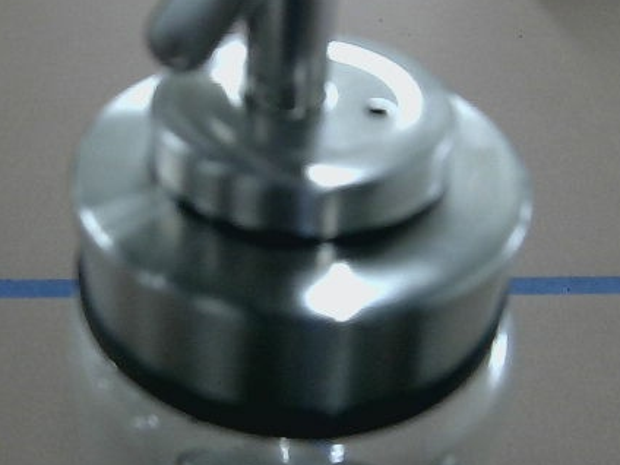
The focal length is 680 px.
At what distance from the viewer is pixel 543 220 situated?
0.335 meters

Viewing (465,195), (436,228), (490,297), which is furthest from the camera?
(465,195)

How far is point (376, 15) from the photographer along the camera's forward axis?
50.0 cm

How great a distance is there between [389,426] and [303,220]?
0.043 metres

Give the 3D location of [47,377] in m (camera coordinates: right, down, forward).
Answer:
(-0.095, 0.053, 0.242)

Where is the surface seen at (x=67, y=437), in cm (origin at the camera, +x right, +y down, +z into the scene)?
(-8.2, 6.9, 22.5)

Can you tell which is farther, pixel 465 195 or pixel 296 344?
pixel 465 195

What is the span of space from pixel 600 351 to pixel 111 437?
0.621 feet

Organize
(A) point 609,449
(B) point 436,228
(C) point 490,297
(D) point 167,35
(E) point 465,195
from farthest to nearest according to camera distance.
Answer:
(A) point 609,449 → (E) point 465,195 → (C) point 490,297 → (B) point 436,228 → (D) point 167,35

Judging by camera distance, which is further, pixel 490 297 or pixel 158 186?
pixel 490 297

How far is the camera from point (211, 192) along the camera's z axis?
75 mm

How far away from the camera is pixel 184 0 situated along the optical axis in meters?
0.064

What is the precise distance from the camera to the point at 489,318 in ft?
0.431

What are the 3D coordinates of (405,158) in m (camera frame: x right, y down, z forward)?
(0.011, -0.008, 0.076)

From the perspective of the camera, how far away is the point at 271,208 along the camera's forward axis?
0.073m

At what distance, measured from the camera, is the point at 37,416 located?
230 mm

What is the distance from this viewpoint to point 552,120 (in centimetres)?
40.6

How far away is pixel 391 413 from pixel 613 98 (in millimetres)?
392

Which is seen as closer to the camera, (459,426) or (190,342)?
(190,342)

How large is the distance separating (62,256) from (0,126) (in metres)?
0.114

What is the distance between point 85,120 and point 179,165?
317mm

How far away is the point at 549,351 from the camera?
0.898 feet

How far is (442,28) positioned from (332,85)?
440 millimetres
